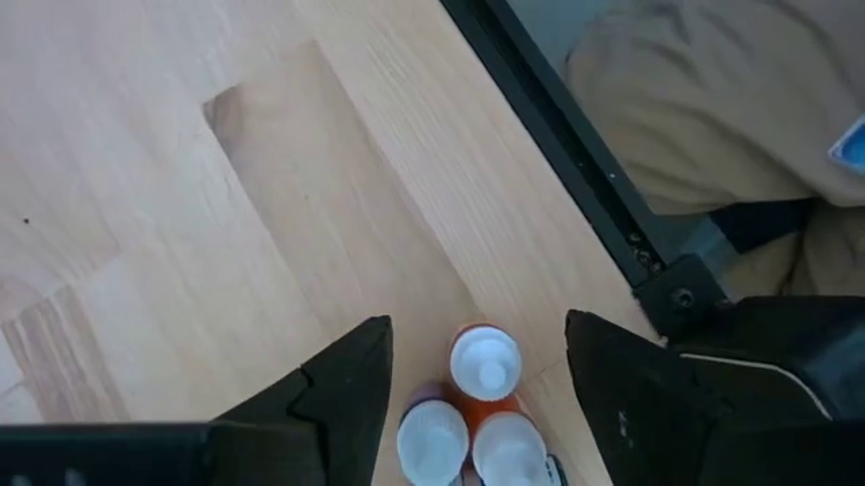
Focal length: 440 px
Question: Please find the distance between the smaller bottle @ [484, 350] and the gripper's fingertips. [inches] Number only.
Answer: 0.4

